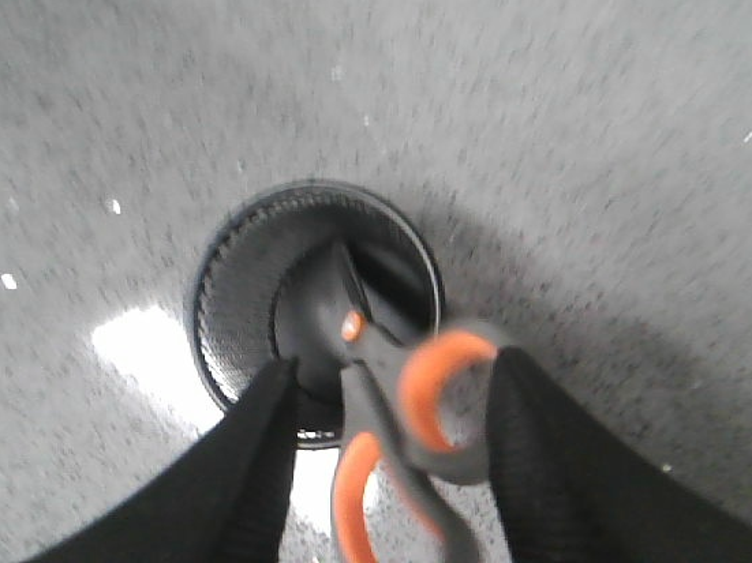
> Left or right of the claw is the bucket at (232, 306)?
Left.
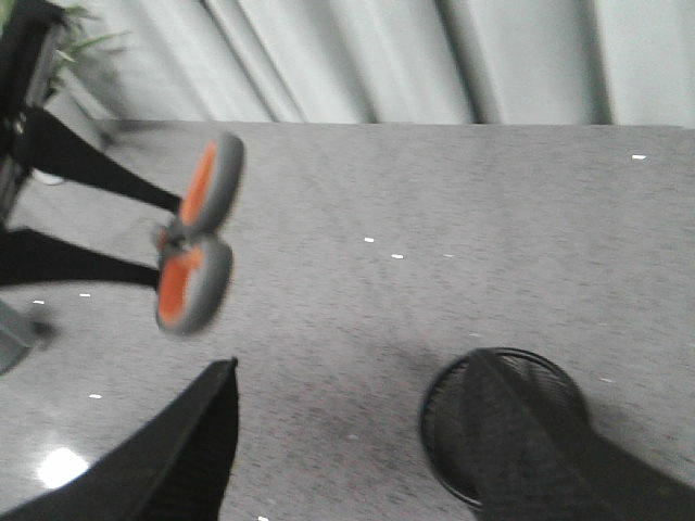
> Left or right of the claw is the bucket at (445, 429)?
Right.
